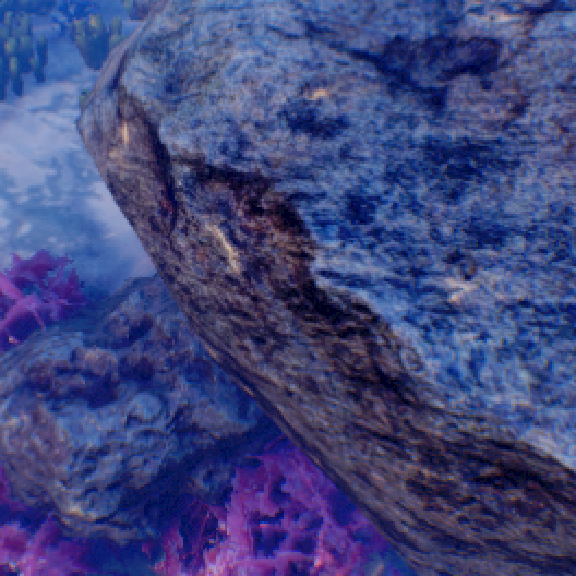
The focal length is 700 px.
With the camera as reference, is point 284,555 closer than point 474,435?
No

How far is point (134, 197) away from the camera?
3969mm

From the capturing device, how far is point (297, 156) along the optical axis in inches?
131

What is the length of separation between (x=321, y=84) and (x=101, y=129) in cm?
159

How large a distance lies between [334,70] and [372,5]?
21.7 inches

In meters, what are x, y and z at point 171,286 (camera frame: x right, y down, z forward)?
(-0.68, -0.02, 3.94)

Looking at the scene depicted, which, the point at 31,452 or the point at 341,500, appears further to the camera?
the point at 341,500

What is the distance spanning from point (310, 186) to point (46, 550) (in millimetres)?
3629

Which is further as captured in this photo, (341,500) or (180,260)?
(341,500)

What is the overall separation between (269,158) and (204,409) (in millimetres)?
2026

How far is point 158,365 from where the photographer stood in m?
4.81

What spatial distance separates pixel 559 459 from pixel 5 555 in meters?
4.02

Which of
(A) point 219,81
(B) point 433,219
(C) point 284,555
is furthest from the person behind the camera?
(C) point 284,555

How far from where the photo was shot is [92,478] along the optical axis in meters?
4.46

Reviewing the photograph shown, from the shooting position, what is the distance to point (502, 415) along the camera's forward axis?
2.94m

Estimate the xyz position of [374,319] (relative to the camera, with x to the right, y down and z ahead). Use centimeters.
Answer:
(33, 12, 299)

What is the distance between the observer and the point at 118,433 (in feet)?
14.7

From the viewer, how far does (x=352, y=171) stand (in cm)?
328

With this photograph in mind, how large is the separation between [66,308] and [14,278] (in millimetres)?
629

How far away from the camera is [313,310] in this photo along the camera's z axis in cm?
319

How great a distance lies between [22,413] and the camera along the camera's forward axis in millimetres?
4689

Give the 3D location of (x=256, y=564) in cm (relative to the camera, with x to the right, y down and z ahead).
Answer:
(-26, 190, 507)

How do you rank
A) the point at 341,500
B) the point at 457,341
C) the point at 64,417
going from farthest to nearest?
the point at 341,500 → the point at 64,417 → the point at 457,341
